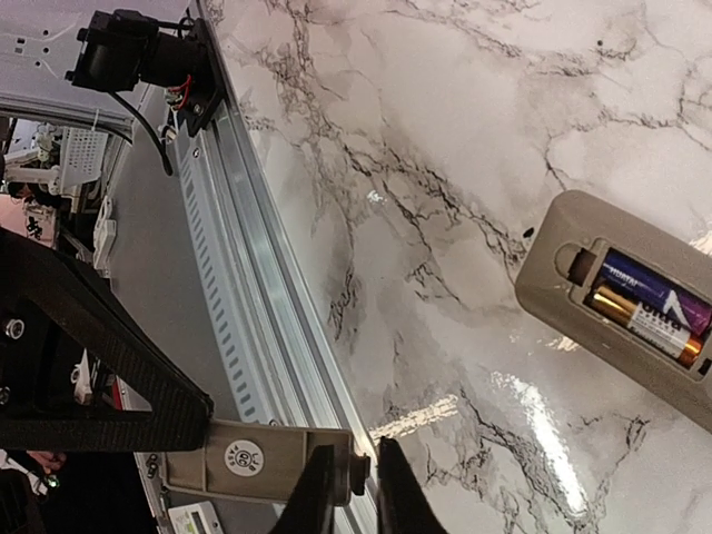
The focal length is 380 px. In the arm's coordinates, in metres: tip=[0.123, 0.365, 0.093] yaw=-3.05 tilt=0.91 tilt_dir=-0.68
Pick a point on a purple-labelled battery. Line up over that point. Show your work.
Purple-labelled battery: pixel (621, 272)
Where the gripper would land: (358, 455)
Error right in the image ≈ 0.062 m
Error up in the image ≈ 0.049 m
Image right, in the arm's axes = (cos(yaw), sin(yaw)) = (cos(-3.05), sin(-3.05)) = (-0.996, -0.091)
Image up, in the arm's axes = (-sin(yaw), cos(yaw)) = (0.091, -0.996)
Move = error right × image right + error up × image up = 0.062 × (-0.996, -0.091) + 0.049 × (0.091, -0.996) = (-0.057, -0.054) m
New position = tip + move = (0.123, 0.365) + (-0.057, -0.054) = (0.066, 0.311) m
Length of the move = √((-0.057)² + (-0.054)²) = 0.079 m
Lined up already (within 0.02 m)? 0.079 ≥ 0.02, so no
